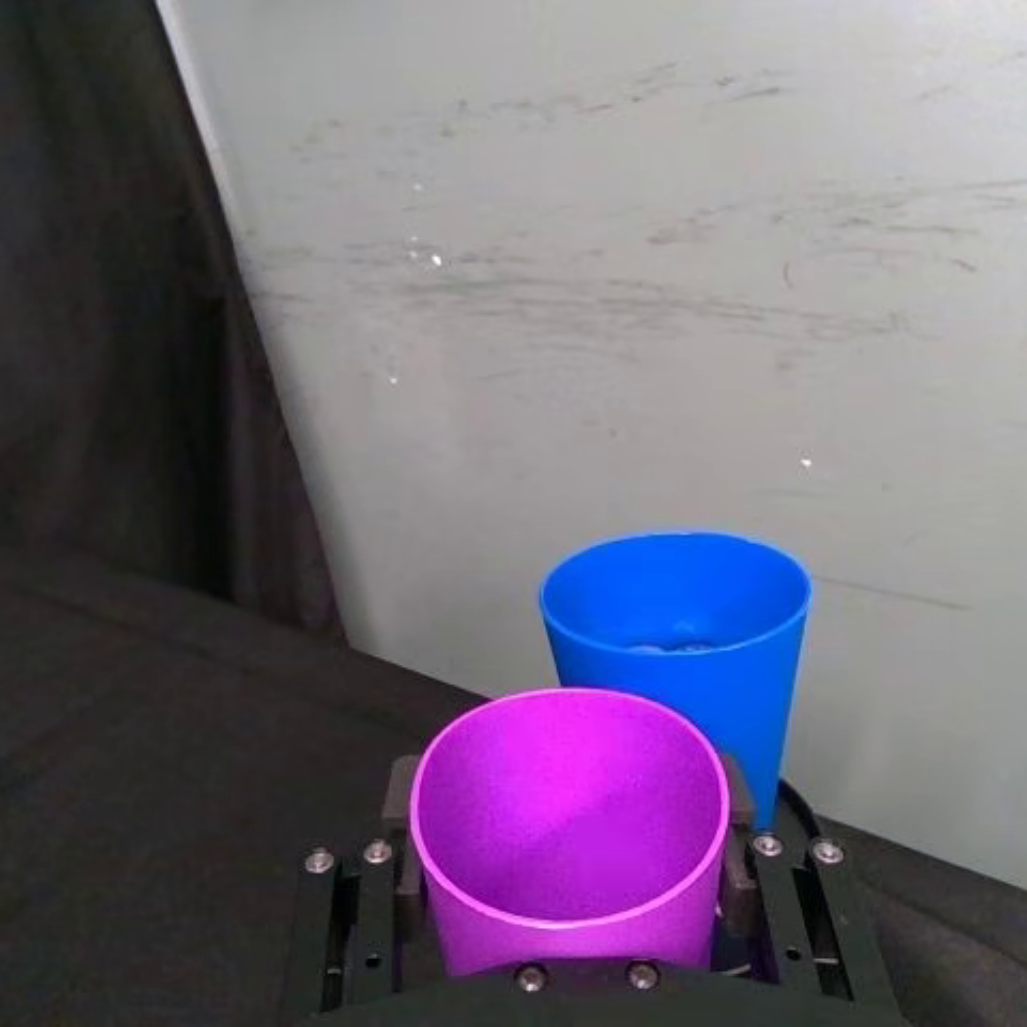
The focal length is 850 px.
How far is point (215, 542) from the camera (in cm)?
92.1
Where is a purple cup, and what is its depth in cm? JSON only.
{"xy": [570, 807], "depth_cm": 15.6}
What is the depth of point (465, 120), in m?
0.639
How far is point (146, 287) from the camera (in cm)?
80.0
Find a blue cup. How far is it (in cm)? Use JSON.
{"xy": [683, 619], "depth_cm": 23.5}
